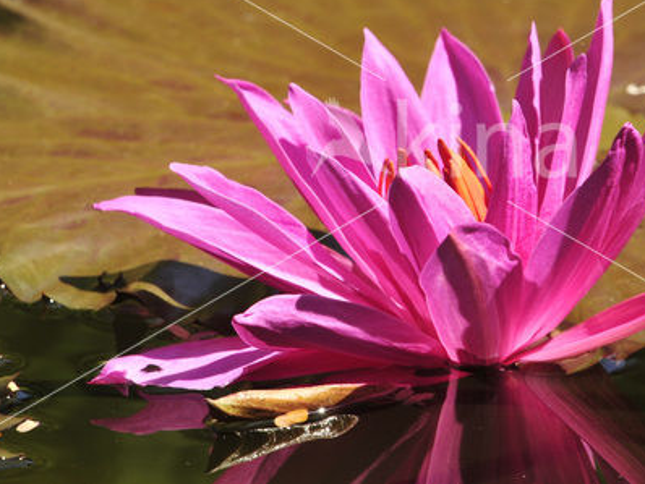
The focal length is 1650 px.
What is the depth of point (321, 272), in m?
0.400
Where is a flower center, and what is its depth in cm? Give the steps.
Location: (451, 174)
Edges: (383, 162), (490, 183)
Size in the image = sqrt((490 - 383)^2 + (183 - 162)^2) = 109 px
Real size: about 2.6 cm
Depth = focal length * real size / size in the image = 1650 * 2.6 / 109 = 39.4 cm
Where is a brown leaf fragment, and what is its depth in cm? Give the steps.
Location: (284, 400)
Edges: (209, 403), (363, 386)
Size in the image = sqrt((363 - 209)^2 + (403 - 386)^2) = 155 px
Real size: about 3.6 cm
Depth = focal length * real size / size in the image = 1650 * 3.6 / 155 = 38.3 cm
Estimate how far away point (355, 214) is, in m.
0.389
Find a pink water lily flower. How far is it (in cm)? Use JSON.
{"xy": [430, 219], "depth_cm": 37.4}
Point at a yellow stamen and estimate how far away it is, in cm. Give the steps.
Location: (464, 180)
Edges: (439, 141), (485, 217)
Size in the image = sqrt((485 - 439)^2 + (217 - 141)^2) = 89 px
Real size: about 2.1 cm
Depth = focal length * real size / size in the image = 1650 * 2.1 / 89 = 38.9 cm
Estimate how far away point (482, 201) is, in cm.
40.3
